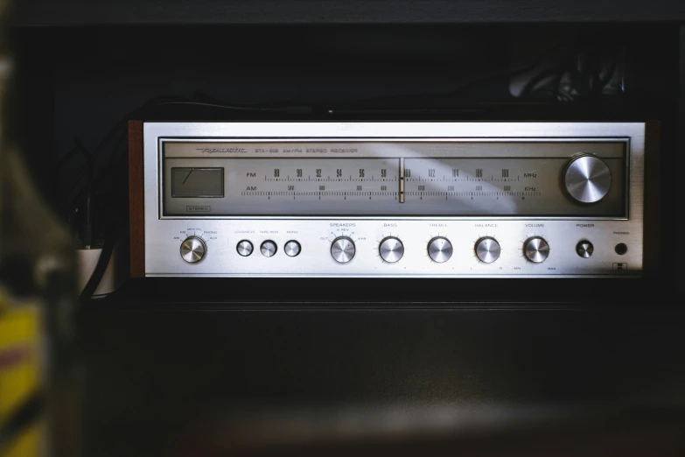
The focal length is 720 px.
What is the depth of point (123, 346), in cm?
54.1
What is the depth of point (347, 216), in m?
0.59
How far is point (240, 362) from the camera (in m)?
0.54
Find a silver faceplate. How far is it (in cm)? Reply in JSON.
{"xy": [392, 227], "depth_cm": 58.0}
